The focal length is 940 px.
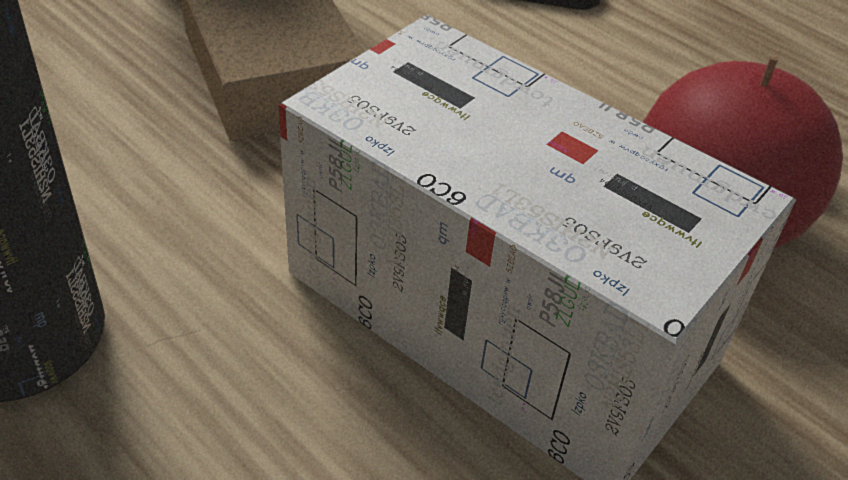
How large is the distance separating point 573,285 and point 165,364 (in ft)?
0.440

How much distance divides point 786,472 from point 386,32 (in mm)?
252

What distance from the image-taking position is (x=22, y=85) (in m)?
0.221

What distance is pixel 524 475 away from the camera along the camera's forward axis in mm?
270

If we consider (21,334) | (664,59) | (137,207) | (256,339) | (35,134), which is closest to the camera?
(35,134)

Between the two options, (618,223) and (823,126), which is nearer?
(618,223)

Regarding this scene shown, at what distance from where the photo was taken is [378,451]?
0.273 m

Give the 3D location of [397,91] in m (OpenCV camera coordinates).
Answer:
(-0.008, -0.043, 0.275)

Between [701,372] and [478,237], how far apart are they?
0.282ft

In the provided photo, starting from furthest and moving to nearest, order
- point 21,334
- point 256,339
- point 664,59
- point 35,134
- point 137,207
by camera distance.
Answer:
point 664,59 > point 137,207 > point 256,339 > point 21,334 > point 35,134

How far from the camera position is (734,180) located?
10.08 inches

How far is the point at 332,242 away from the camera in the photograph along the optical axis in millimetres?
290

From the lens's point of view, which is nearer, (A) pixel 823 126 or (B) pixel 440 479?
(B) pixel 440 479

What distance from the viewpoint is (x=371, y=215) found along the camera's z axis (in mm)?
268

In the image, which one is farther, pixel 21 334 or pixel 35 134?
pixel 21 334

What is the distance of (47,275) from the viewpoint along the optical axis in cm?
25.2

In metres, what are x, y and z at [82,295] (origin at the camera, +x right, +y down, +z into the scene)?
(-0.098, 0.016, 0.272)

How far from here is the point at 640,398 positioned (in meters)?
0.234

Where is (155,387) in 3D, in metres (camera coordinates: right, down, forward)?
(-0.081, 0.044, 0.284)

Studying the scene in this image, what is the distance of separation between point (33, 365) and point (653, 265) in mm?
173

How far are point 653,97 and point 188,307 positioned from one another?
216 millimetres

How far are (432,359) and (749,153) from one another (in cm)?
11.8

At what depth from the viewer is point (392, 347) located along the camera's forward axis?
30.0 centimetres
